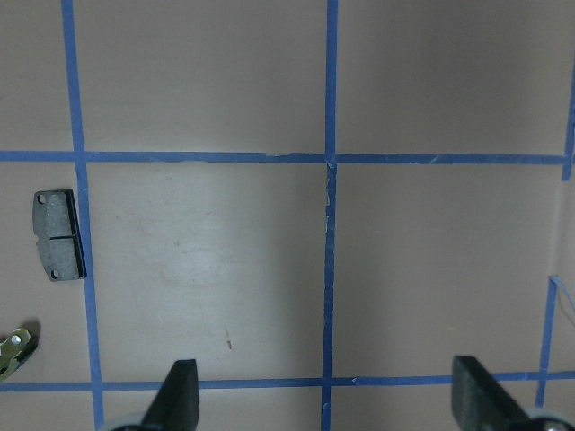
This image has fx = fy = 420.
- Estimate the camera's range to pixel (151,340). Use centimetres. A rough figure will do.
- 43 cm
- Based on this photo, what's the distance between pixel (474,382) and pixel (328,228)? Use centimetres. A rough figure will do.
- 30 cm
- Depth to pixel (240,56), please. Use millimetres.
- 388 mm
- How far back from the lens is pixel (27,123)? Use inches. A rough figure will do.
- 15 in
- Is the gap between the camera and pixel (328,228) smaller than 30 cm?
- no
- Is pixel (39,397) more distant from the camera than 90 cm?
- no
